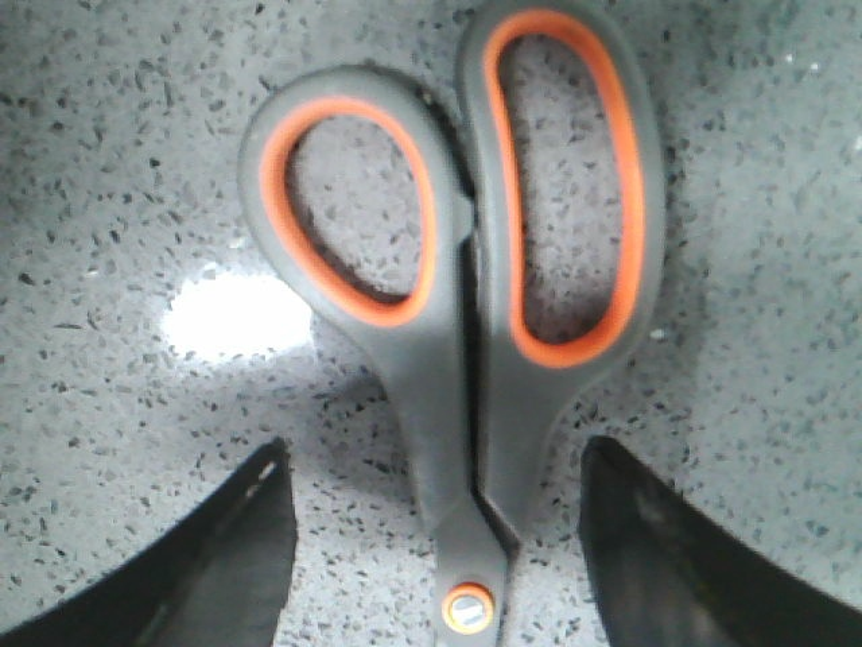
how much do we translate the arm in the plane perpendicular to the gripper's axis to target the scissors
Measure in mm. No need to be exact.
8mm to the right; 2mm up

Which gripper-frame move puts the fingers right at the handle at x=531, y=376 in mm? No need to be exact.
18mm to the right; 14mm up; 16mm forward

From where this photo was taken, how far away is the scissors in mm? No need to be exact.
133mm

